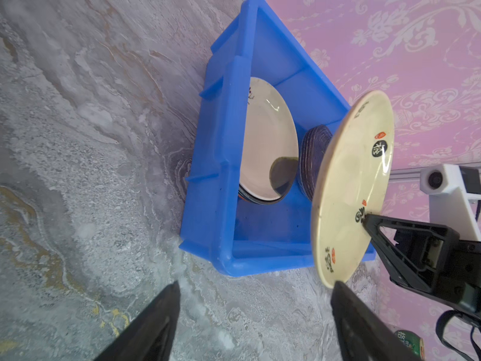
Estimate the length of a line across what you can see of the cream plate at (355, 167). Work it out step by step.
True size ≈ 15.2 cm
Edges: (326, 285), (375, 90)
Apparent size = √((375 - 326)² + (285 - 90)²) = 201 px
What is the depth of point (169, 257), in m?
0.209
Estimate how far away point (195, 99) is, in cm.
25.0
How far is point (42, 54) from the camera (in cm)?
15.7
